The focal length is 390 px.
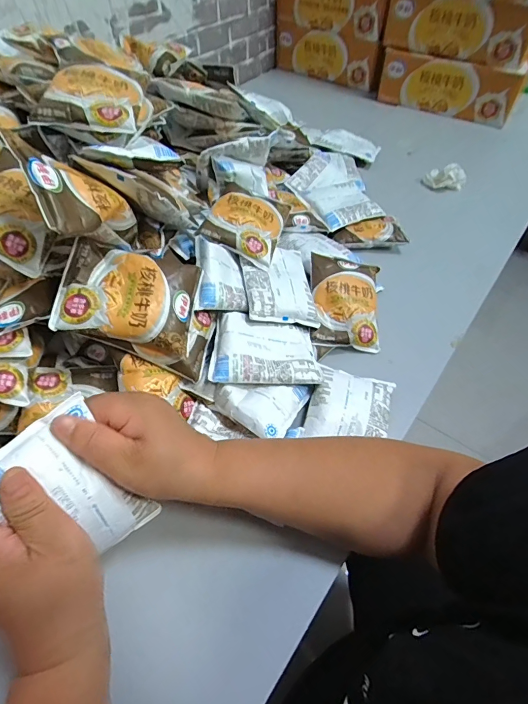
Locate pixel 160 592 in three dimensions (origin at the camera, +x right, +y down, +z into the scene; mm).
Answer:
(-90, 209, 343)

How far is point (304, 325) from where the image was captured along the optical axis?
48.2 centimetres

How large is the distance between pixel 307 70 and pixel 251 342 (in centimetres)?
102.0

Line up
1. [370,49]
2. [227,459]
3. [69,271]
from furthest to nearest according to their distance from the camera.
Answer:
[370,49] → [69,271] → [227,459]

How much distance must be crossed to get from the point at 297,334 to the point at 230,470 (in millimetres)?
214

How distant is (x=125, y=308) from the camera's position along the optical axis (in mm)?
377

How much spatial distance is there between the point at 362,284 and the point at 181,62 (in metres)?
0.433

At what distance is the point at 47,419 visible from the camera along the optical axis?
288 mm

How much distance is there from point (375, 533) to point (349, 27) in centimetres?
115.8

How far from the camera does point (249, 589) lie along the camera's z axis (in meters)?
0.353

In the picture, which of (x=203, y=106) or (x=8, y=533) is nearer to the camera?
(x=8, y=533)

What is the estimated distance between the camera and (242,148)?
52.9cm

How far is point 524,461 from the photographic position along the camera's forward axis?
274 millimetres

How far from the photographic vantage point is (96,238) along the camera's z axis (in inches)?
15.37

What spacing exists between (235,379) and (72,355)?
19.2 cm

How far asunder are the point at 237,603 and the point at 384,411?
23.8 centimetres

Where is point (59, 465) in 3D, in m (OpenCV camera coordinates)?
(-0.143, 0.080, 0.275)

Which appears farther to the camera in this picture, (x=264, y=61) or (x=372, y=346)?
(x=264, y=61)

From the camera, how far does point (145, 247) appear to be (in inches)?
16.06

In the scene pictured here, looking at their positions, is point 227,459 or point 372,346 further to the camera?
point 372,346

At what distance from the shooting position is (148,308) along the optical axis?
38.0cm

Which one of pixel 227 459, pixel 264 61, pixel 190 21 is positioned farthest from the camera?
pixel 264 61

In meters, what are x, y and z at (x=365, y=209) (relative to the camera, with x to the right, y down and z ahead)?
(0.166, -0.232, 0.643)
